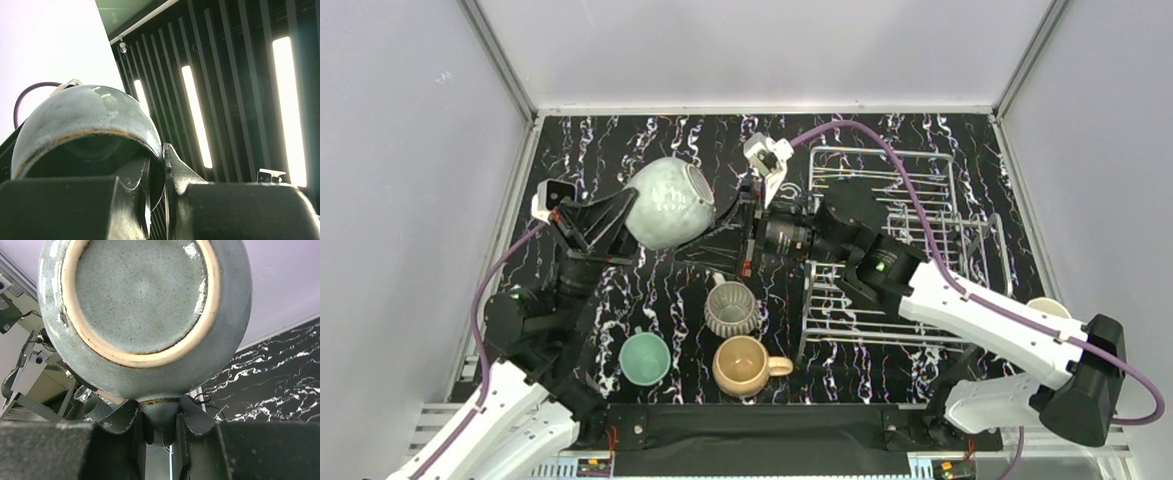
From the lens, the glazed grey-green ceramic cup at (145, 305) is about 74 mm away.
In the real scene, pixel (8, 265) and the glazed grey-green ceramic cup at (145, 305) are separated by 689 mm, point to point.
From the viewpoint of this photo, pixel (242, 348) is 673 mm away.
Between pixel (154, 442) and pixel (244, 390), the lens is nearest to pixel (154, 442).
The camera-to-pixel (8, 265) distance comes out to 551 mm.
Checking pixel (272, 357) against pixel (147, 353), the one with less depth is pixel (147, 353).
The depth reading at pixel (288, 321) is 638 mm.
